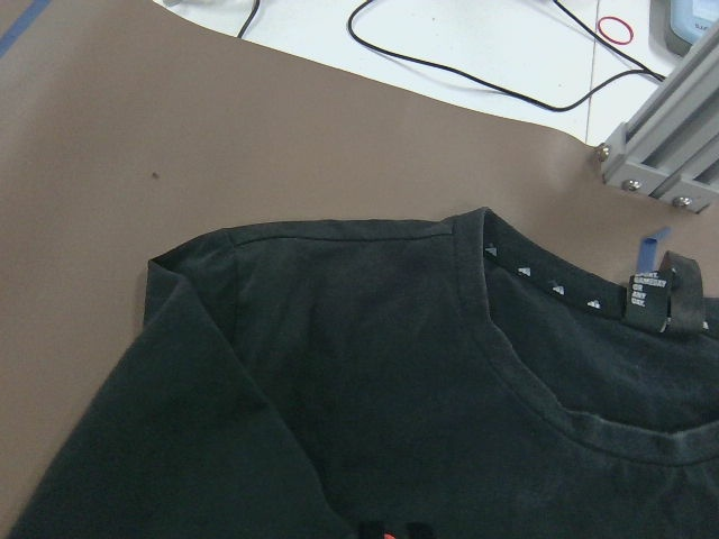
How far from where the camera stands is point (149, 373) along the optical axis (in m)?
0.23

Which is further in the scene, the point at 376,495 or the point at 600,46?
the point at 600,46

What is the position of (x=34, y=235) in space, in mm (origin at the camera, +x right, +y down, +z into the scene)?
(-162, -19, 259)

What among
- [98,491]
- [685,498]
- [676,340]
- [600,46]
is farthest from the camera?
[600,46]

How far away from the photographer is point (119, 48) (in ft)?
1.04

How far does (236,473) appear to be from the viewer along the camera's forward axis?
220 millimetres

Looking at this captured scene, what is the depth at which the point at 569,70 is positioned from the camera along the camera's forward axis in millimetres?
528

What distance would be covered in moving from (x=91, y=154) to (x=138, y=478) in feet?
0.57

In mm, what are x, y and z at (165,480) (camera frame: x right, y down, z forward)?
(-79, 84, 212)

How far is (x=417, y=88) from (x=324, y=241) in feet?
0.91

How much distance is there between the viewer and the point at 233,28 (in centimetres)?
48.5

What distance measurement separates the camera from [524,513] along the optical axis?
231 mm

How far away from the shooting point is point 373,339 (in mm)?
254

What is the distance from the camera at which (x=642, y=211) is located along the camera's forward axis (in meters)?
0.32

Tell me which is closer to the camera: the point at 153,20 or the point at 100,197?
the point at 100,197

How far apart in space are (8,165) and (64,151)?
2.8 cm

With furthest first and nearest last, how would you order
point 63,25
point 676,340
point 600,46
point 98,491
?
point 600,46
point 63,25
point 676,340
point 98,491

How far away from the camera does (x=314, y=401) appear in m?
0.24

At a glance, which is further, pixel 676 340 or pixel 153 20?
pixel 153 20

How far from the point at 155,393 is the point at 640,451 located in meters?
0.23

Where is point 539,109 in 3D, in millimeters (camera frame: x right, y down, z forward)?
(172, -156, 500)

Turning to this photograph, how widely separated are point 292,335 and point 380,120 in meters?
0.15

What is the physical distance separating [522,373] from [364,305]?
0.09 m
